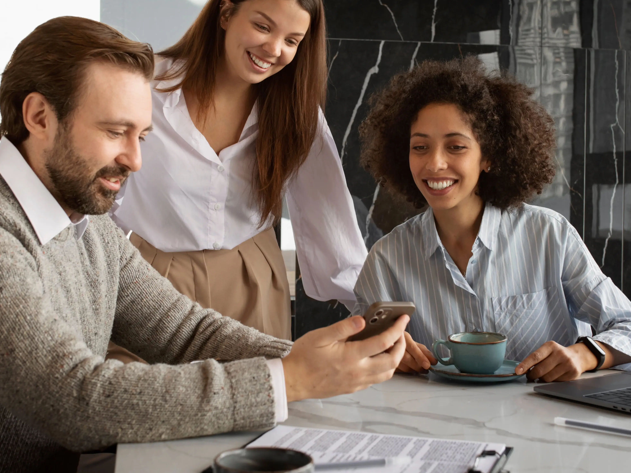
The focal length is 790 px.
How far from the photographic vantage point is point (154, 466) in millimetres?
977

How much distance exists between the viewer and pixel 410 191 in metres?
2.32

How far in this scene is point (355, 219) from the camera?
7.41 feet

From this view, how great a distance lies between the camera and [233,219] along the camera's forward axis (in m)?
2.10

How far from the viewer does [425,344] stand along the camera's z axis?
5.93 ft

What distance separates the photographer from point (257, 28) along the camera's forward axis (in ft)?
6.42

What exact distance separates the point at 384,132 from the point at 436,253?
56 centimetres

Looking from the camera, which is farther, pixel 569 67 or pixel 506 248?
pixel 569 67

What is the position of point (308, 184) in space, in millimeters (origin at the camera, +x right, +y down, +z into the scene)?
(-20, -146, 2237)

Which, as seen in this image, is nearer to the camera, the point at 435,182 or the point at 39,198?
the point at 39,198

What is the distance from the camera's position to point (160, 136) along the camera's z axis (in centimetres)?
204

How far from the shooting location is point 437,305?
1843 mm

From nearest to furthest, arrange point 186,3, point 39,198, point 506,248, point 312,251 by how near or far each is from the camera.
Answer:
point 39,198 < point 506,248 < point 312,251 < point 186,3

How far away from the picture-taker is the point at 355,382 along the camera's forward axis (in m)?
1.19

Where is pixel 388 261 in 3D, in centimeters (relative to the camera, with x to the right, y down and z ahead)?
(18, 6, 193)

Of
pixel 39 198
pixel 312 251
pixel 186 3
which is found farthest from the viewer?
pixel 186 3

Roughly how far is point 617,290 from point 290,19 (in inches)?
39.7

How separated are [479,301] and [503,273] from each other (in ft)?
0.31

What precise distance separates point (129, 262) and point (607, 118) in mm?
2533

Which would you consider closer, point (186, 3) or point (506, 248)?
point (506, 248)

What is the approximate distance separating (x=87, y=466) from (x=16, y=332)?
2.12ft

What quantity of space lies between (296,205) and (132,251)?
81 centimetres

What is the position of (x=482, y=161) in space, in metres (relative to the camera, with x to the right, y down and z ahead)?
(0.44, -0.19, 2.05)
